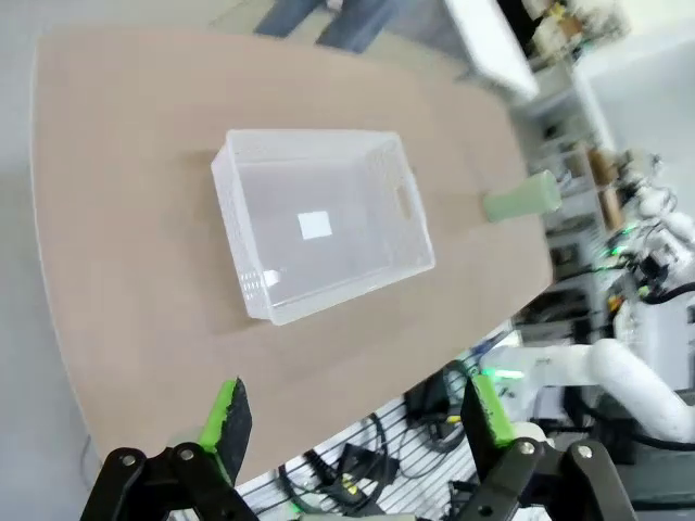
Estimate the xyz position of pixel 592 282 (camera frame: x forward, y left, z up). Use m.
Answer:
(2.104, -1.514, -0.102)

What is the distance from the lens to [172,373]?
1.249 feet

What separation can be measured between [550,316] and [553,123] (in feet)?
7.571

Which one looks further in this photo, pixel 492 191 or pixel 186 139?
pixel 492 191

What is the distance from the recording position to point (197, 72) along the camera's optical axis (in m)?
0.447

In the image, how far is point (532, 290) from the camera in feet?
3.081

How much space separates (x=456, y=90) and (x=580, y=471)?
37.46 inches

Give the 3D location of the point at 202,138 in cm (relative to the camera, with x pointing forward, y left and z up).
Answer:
(44.5, 17.8, 15.7)

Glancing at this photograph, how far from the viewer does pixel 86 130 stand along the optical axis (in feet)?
1.148

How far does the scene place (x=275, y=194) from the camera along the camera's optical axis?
19.77 inches

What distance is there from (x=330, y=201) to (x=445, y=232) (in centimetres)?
26.8

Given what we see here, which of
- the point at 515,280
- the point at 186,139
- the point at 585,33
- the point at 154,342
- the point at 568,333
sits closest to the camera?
the point at 154,342

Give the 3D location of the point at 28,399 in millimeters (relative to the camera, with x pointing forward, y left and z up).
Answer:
(796, 894, -376)

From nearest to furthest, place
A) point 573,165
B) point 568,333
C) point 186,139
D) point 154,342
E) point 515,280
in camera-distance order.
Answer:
point 154,342, point 186,139, point 515,280, point 568,333, point 573,165

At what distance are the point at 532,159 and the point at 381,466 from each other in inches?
133.10

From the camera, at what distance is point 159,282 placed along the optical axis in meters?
0.390

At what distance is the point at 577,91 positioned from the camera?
10.255 feet

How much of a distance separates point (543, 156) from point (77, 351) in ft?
12.266

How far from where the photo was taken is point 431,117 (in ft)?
2.520

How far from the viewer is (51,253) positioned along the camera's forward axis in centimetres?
31.7

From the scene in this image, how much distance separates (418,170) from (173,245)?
0.468 meters

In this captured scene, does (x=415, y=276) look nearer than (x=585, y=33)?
Yes

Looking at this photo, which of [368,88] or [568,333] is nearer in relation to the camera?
[368,88]
